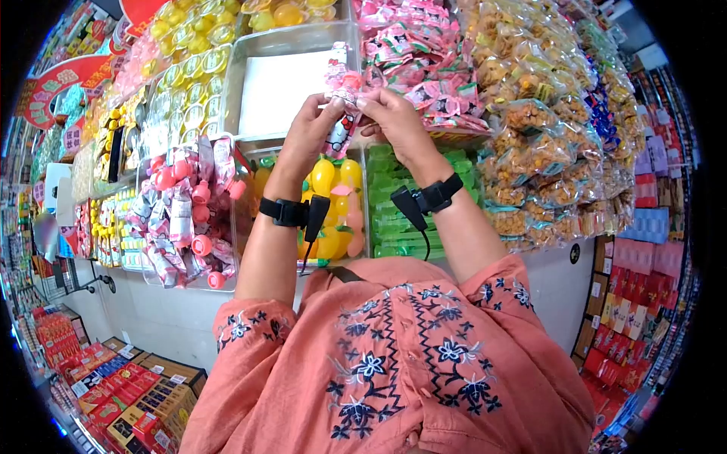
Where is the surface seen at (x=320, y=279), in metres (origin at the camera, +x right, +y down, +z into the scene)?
(-0.058, 0.107, 0.450)

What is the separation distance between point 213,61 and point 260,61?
0.126m

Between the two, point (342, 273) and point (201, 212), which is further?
point (342, 273)

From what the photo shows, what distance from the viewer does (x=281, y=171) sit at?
30.1 centimetres

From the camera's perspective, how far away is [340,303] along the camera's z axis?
293 mm

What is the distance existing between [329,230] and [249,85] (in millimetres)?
429

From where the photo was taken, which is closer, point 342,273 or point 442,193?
point 442,193

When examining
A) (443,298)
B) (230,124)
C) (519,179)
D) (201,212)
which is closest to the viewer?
(443,298)

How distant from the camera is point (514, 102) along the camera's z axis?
0.294 m

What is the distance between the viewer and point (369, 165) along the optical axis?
0.520 m

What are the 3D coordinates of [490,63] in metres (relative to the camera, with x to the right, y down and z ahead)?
(0.295, -0.339, 0.333)

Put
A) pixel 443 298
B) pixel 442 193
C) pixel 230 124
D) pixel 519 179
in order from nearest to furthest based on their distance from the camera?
pixel 443 298 → pixel 442 193 → pixel 519 179 → pixel 230 124

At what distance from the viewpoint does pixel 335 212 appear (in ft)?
1.817

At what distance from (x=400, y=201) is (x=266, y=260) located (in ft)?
0.680

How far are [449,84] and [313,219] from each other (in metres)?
0.403

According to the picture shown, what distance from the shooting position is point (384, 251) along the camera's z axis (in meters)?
0.529

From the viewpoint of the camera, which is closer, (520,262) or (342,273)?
(520,262)

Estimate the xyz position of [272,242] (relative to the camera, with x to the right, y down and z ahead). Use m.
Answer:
(-0.105, 0.023, 0.302)

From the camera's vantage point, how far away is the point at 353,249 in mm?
555

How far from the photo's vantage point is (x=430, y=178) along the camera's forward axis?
29.5cm

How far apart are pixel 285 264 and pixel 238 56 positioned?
1.974 feet

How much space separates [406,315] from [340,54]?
0.554m

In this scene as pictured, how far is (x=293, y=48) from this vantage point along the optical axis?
512mm
